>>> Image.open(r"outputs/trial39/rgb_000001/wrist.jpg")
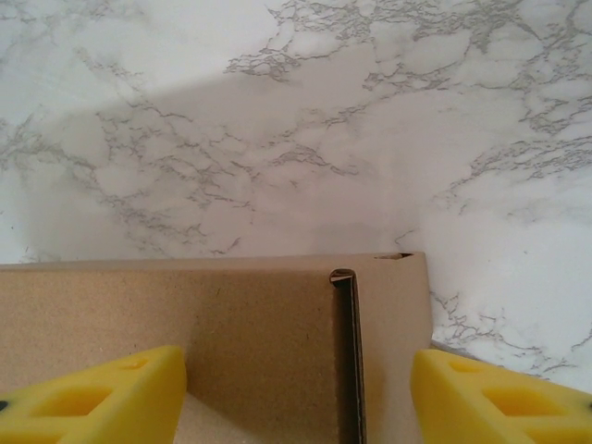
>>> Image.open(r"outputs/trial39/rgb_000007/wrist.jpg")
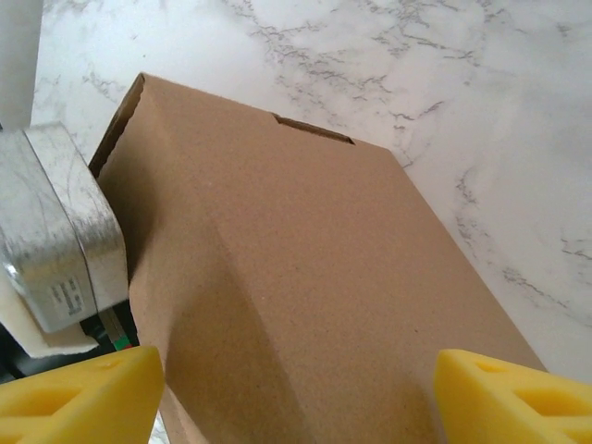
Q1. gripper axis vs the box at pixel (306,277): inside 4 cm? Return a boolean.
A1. True

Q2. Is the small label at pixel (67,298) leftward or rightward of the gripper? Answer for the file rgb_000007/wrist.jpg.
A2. left

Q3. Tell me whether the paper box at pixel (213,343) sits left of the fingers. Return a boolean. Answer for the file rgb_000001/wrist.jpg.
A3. True

